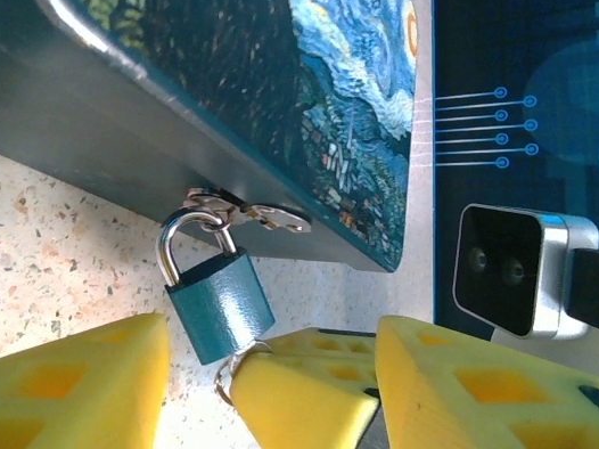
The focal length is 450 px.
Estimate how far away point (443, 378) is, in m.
0.065
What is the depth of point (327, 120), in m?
0.115
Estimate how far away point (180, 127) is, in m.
0.073
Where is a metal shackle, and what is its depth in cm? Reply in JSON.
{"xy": [186, 215], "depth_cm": 11.7}
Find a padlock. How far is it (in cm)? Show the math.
Position in the image: (218, 298)
Opposite edges: (177, 210), (242, 347)
Apparent size = √((242 − 177)² + (347 − 210)²) = 152 px
Physical size ≈ 4.1 cm
Distance = focal length × physical size / apparent size = 450 × 4.1 / 152 = 12.1 cm
